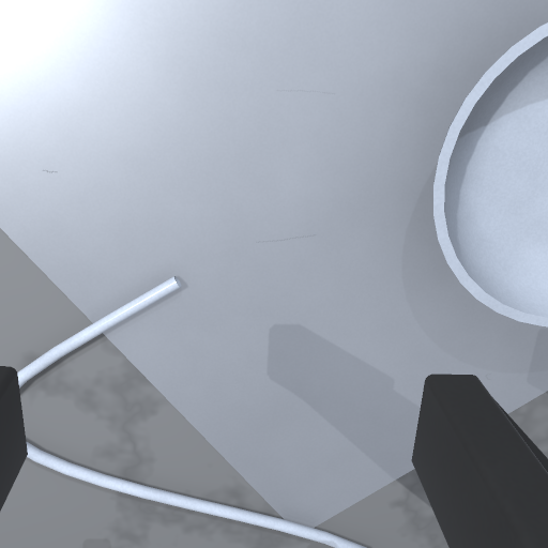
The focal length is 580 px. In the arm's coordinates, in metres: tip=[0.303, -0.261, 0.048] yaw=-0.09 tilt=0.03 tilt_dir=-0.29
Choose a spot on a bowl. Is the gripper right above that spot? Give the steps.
Bowl: pixel (536, 177)
Where the gripper would land: (216, 243)
Error right in the picture ≈ 0.094 m
Error up in the picture ≈ 0.023 m
Picture right, in the arm's axes = (cos(yaw), sin(yaw)) = (cos(-0.09), sin(-0.09)) = (0.996, -0.090)
Picture up, in the arm's axes = (-sin(yaw), cos(yaw)) = (0.090, 0.996)
Move = error right * picture right + error up * picture up = 0.094 * (0.996, -0.090) + 0.023 * (0.090, 0.996) = (0.096, 0.014) m
Target = tip + move = (0.303, -0.261) + (0.096, 0.014) = (0.399, -0.247) m
Distance to move = sqrt(0.096^2 + 0.014^2) = 0.097 m
Lined up (within 0.02 m)? 0.097 >= 0.02, so no
